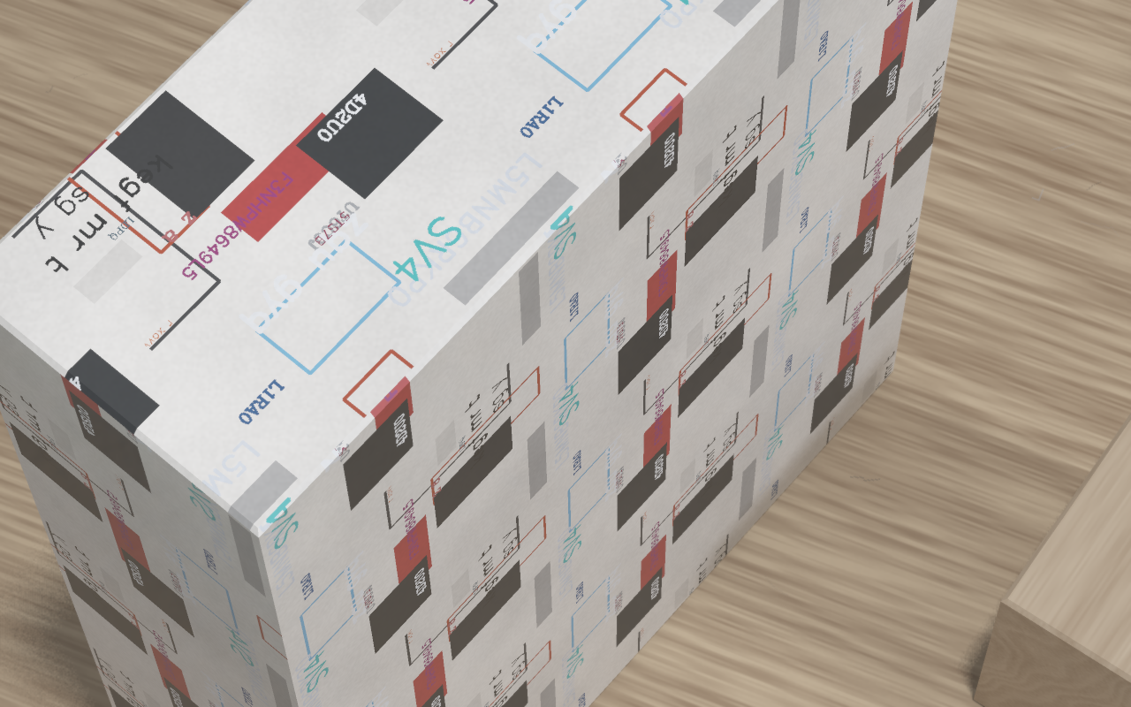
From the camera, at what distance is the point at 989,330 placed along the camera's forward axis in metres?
0.731

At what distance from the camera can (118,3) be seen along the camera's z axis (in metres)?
0.765

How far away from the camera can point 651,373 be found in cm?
58.6

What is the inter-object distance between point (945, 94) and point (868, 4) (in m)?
0.203

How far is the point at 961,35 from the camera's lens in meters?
0.760

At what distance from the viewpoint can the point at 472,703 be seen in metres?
0.625

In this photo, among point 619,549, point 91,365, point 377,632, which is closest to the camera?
point 91,365

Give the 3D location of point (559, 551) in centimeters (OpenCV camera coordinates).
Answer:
(-0.1, 3.4, 60.9)

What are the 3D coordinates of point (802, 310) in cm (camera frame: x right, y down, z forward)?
(4.2, -0.8, 63.8)

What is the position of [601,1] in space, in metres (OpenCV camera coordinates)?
(0.005, -0.051, 0.517)

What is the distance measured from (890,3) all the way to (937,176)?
18.5cm

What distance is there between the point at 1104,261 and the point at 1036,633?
11.5 cm

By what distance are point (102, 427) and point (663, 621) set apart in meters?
0.224

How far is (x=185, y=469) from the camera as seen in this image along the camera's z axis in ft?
1.595

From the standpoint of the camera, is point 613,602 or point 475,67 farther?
point 613,602

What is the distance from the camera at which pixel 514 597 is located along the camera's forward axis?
0.604 m

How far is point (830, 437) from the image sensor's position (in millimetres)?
718

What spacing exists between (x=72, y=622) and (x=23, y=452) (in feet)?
0.531

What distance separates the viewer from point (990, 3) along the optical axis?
2.504 ft

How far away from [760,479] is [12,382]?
212mm

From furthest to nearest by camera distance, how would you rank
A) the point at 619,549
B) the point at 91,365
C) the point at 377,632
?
1. the point at 619,549
2. the point at 377,632
3. the point at 91,365

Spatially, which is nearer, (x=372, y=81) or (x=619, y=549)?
(x=372, y=81)

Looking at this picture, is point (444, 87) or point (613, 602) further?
point (613, 602)
